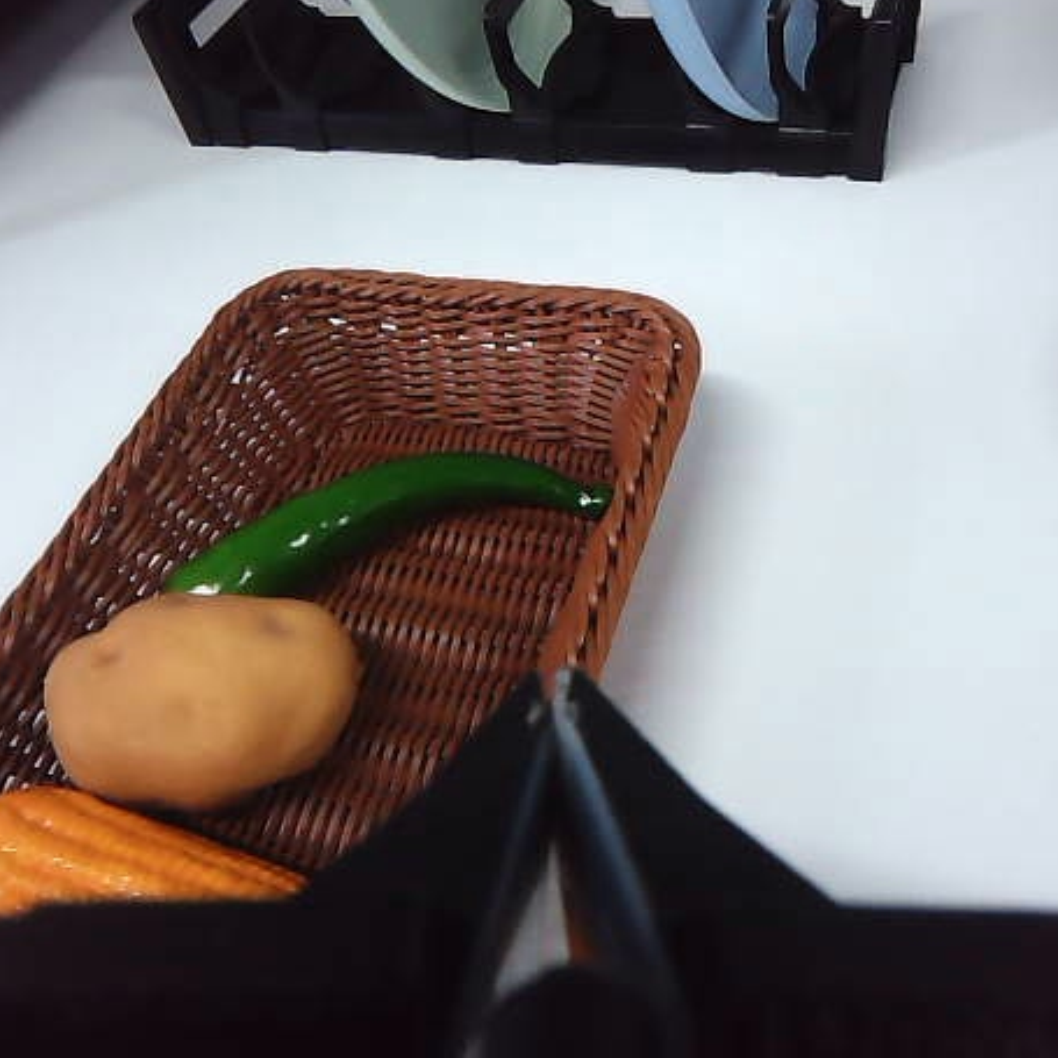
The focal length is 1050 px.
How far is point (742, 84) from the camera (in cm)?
50.3
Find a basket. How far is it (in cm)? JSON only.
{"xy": [587, 349], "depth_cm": 39.6}
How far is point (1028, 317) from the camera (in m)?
0.444
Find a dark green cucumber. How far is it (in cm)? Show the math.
Position in the image: (375, 519)
Opposite edges: (173, 572), (556, 472)
Size in the image = √((556 - 173)² + (572 - 472)²) = 396 px
Actual size ≈ 13.8 cm
Distance from the camera = focal length · actual size / size in the image = 1050 · 13.8 / 396 = 36.6 cm
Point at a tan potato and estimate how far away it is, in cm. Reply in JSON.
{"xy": [201, 698], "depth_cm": 29.9}
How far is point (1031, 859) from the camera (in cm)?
30.5
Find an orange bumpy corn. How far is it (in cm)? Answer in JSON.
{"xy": [96, 852], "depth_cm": 29.1}
